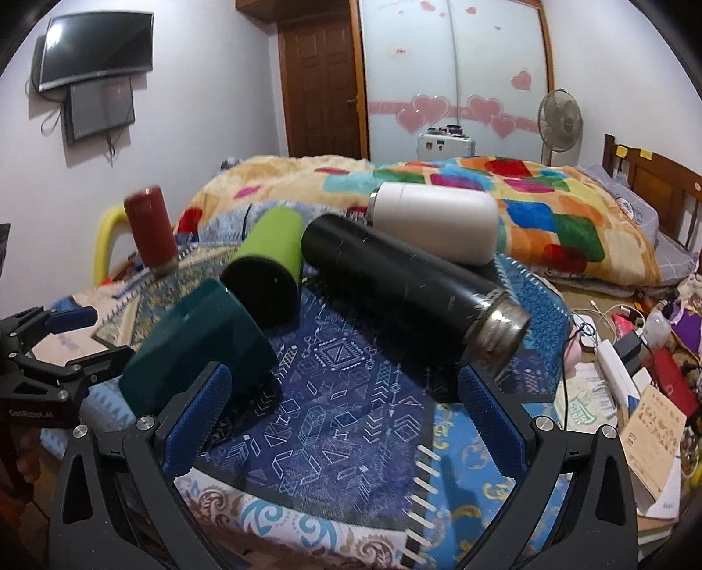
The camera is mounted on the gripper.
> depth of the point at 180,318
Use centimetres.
12.6 centimetres
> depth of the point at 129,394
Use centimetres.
10.7 centimetres
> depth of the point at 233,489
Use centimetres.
10.6 centimetres
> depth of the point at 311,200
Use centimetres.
55.7 centimetres
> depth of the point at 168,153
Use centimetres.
122.0 centimetres
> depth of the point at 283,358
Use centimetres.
19.0 centimetres
